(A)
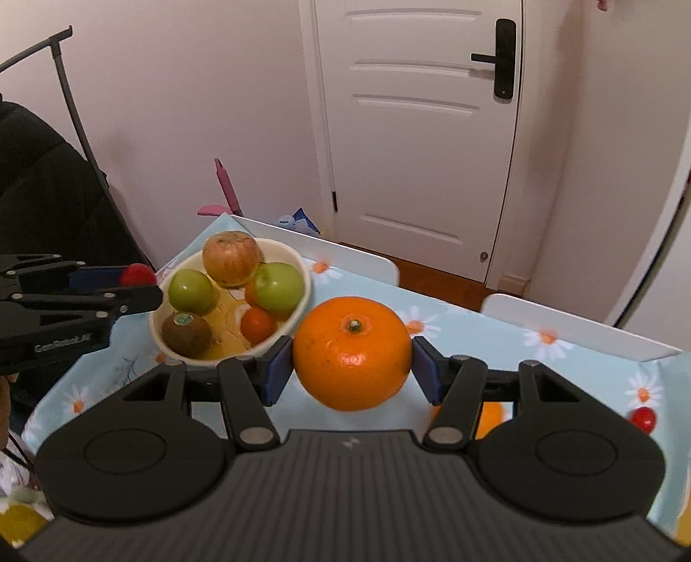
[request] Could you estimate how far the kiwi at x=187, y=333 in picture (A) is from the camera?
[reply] 11.7 inches.
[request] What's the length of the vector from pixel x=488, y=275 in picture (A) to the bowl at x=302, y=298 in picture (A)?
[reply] 48.3 inches.
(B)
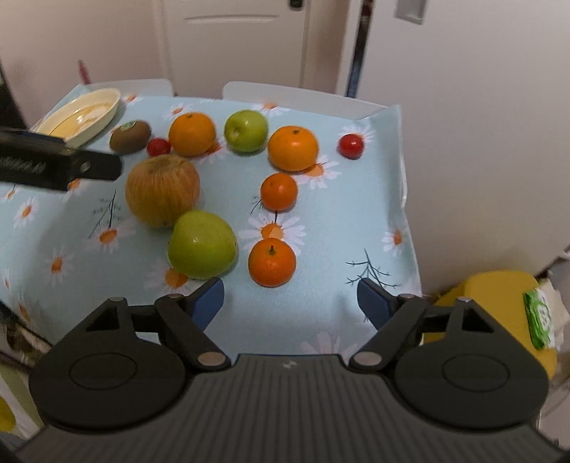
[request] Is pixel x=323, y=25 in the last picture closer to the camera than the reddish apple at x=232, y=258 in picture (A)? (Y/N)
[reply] N.
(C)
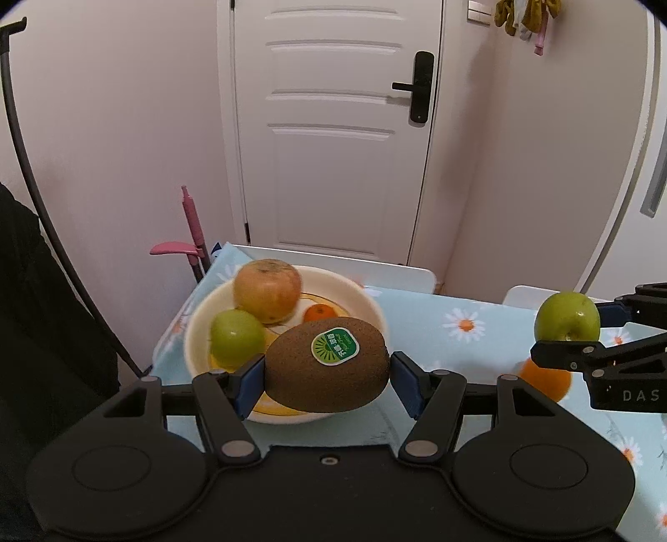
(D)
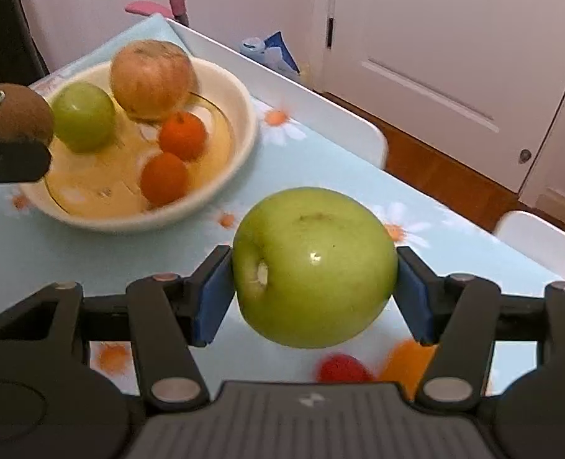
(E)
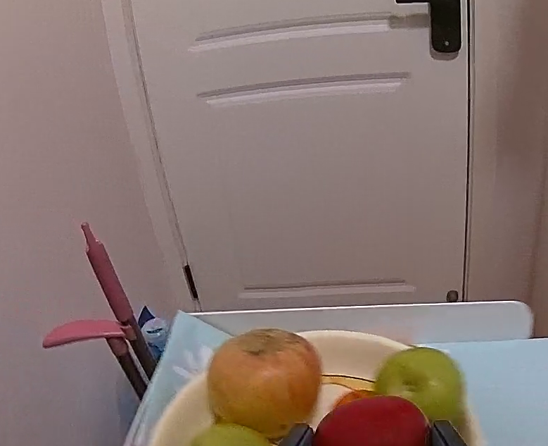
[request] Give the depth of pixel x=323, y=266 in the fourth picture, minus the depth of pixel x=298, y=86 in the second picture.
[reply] -42.9 inches.
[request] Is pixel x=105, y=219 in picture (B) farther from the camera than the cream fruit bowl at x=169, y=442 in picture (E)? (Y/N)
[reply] N.
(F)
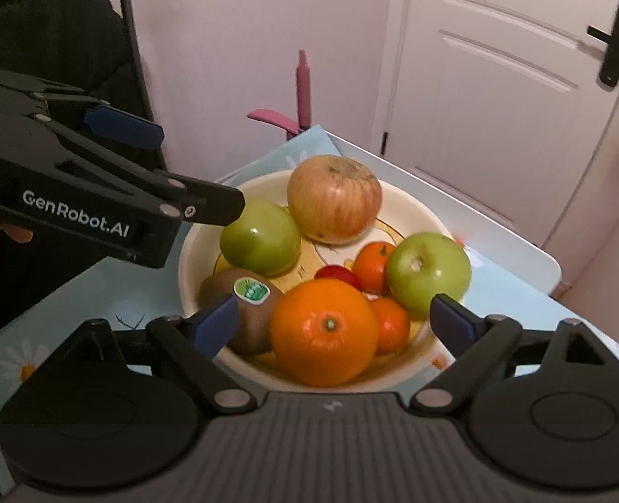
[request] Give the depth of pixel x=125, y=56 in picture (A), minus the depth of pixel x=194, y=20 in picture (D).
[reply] -20.9 inches.
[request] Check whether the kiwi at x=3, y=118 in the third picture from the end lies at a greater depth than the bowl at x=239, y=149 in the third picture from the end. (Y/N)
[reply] N.
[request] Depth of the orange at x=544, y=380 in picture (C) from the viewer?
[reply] 9.7 inches.
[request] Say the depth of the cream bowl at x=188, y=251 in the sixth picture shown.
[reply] 9.2 inches.
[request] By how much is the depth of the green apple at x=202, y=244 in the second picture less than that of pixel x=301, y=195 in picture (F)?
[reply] 2.3 inches.
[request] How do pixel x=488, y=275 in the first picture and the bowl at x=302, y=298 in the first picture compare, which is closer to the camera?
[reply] The bowl at x=302, y=298 in the first picture.
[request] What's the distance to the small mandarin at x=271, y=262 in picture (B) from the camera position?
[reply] 8.0 inches.
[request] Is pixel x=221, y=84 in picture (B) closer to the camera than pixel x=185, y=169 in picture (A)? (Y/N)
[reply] N.
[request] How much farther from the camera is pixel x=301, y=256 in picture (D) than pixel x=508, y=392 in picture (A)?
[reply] 1.3 inches.
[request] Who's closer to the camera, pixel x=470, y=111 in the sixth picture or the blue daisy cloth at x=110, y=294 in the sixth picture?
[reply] The blue daisy cloth at x=110, y=294 in the sixth picture.
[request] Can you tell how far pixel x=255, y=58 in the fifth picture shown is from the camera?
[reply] 46.5 inches.
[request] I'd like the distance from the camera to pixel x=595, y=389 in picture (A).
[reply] 9.6 inches.
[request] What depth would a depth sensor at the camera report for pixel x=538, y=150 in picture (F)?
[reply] 35.5 inches.
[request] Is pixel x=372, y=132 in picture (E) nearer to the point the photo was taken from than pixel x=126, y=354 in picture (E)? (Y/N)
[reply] N.
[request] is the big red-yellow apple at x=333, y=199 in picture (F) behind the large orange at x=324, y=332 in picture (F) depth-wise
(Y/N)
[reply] Y.
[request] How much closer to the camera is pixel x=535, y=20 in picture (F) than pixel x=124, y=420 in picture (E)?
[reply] 19.2 inches.
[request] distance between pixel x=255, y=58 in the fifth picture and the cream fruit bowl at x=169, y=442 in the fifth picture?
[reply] 39.9 inches.
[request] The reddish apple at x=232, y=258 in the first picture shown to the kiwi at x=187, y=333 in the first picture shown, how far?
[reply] 4.1 inches.
